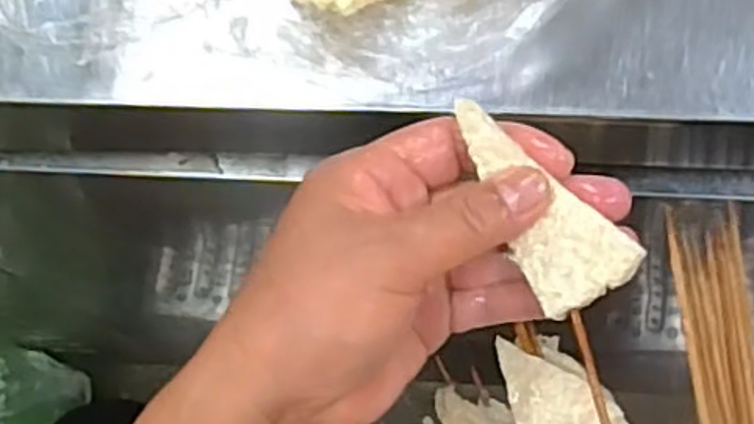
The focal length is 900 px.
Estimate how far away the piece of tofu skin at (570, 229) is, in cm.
28.5
